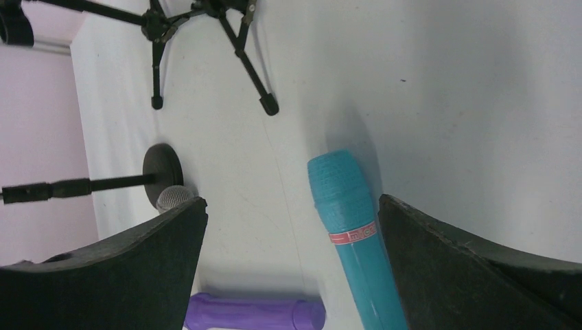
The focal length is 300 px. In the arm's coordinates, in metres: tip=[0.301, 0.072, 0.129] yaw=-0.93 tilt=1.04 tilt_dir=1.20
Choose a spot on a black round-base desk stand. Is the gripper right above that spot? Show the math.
Black round-base desk stand: at (163, 175)
Where the gripper would land: (390, 180)
Error right in the picture ~ -0.349 m
Error up in the picture ~ -0.017 m
Picture right, in the arm's axes = (cos(yaw), sin(yaw)) = (cos(-0.93), sin(-0.93)) = (0.598, -0.802)
Picture up, in the arm's axes = (-sin(yaw), cos(yaw)) = (0.802, 0.598)
Move = error right * picture right + error up * picture up = -0.349 * (0.598, -0.802) + (-0.017) * (0.802, 0.598) = (-0.222, 0.270) m
New position = tip + move = (0.301, 0.072) + (-0.222, 0.270) = (0.079, 0.342) m
Length of the move = sqrt((-0.222)**2 + 0.270**2) = 0.350 m
Lined up (within 0.02 m)? 0.350 >= 0.02, so no
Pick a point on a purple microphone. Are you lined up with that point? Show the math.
Purple microphone: at (243, 314)
Where the gripper would land: (390, 180)
Error right in the picture ~ -0.153 m
Error up in the picture ~ -0.159 m
Picture right, in the arm's axes = (cos(yaw), sin(yaw)) = (cos(-0.93), sin(-0.93)) = (0.598, -0.802)
Picture up, in the arm's axes = (-sin(yaw), cos(yaw)) = (0.802, 0.598)
Move = error right * picture right + error up * picture up = -0.153 * (0.598, -0.802) + (-0.159) * (0.802, 0.598) = (-0.219, 0.028) m
New position = tip + move = (0.301, 0.072) + (-0.219, 0.028) = (0.082, 0.100) m
Length of the move = sqrt((-0.219)**2 + 0.028**2) = 0.221 m
Lined up (within 0.02 m)? 0.221 >= 0.02, so no
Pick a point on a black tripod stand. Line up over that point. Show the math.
Black tripod stand: at (158, 25)
Where the gripper would land: (390, 180)
Error right in the picture ~ -0.298 m
Error up in the picture ~ 0.186 m
Picture right, in the arm's axes = (cos(yaw), sin(yaw)) = (cos(-0.93), sin(-0.93)) = (0.598, -0.802)
Picture up, in the arm's axes = (-sin(yaw), cos(yaw)) = (0.802, 0.598)
Move = error right * picture right + error up * picture up = -0.298 * (0.598, -0.802) + 0.186 * (0.802, 0.598) = (-0.029, 0.350) m
New position = tip + move = (0.301, 0.072) + (-0.029, 0.350) = (0.272, 0.422) m
Length of the move = sqrt((-0.029)**2 + 0.350**2) = 0.351 m
Lined up already (within 0.02 m)? 0.351 >= 0.02, so no
